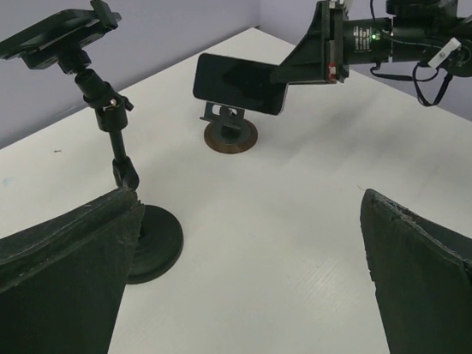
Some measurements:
Query: Let me know the length of the phone at pixel (233, 84). Answer in a sentence.
Result: The object referred to as the phone at pixel (233, 84) is roughly 13.9 centimetres long.
Query: Find which of the phone at pixel (233, 84) and the black stand at pixel (50, 43) lies farther from the camera. Answer in a sentence.
Result: Of the phone at pixel (233, 84) and the black stand at pixel (50, 43), the camera is farther from the phone.
Query: Any idea how wide the phone at pixel (233, 84) is? Answer in a sentence.
Result: The real width of the phone at pixel (233, 84) is roughly 6.9 centimetres.
